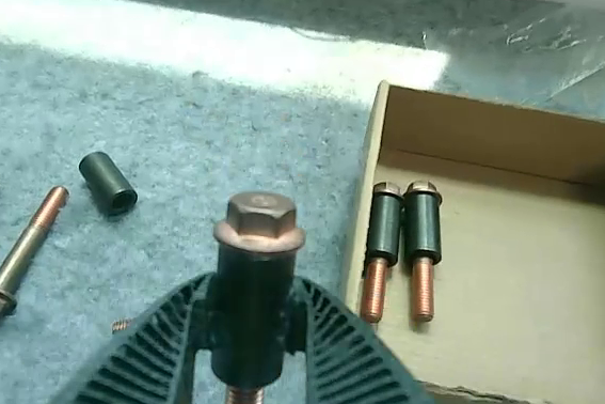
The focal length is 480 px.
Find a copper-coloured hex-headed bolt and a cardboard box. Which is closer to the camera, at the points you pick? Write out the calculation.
Copper-coloured hex-headed bolt: at (420, 199), depth ~ 25.0 cm
Cardboard box: at (509, 356), depth ~ 22.0 cm
Compare the depths: 22.0 < 25.0
Answer: cardboard box
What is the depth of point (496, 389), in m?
0.211
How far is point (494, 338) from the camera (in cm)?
22.5
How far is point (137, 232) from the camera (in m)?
0.251
